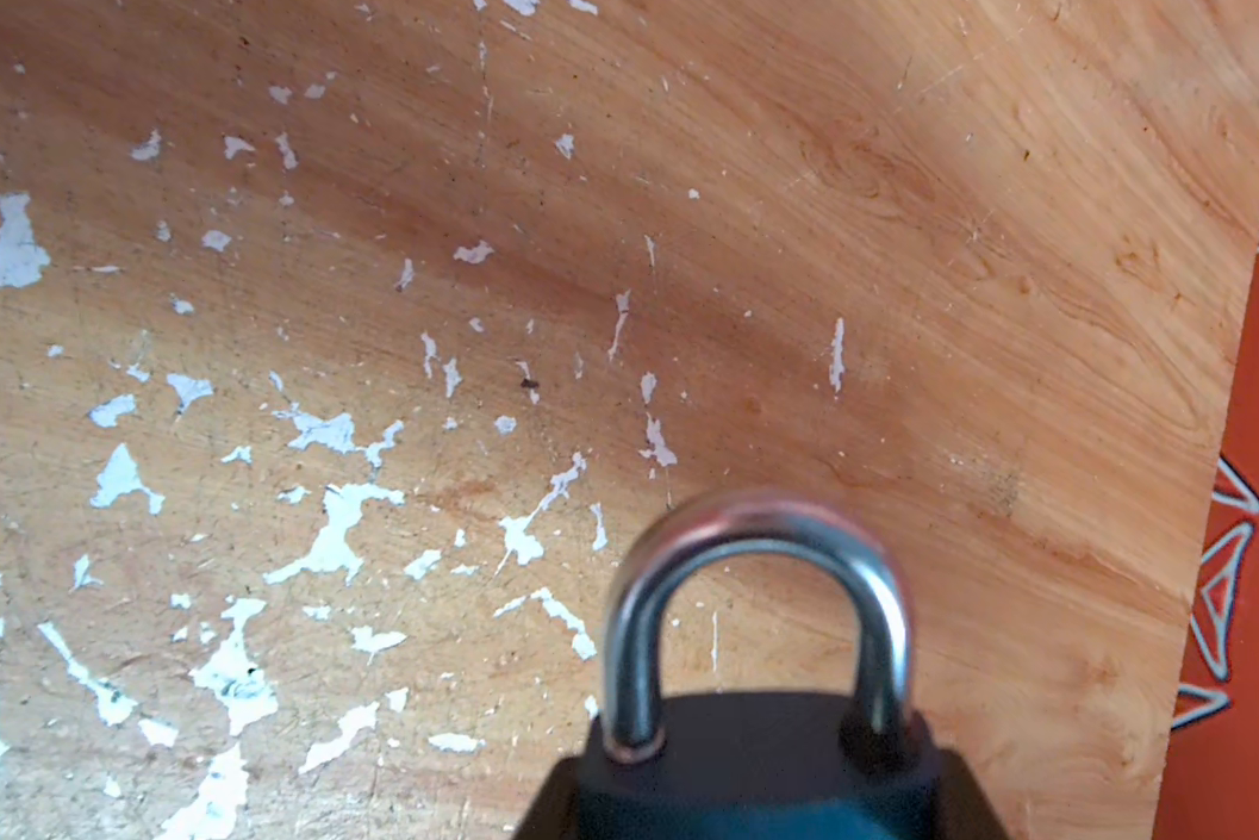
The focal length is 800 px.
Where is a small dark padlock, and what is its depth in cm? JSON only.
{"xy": [758, 804], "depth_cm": 7.8}
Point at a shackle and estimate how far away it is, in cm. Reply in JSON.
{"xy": [742, 522], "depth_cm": 7.7}
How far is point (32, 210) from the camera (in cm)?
18.1
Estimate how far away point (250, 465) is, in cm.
20.8
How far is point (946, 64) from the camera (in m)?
0.372
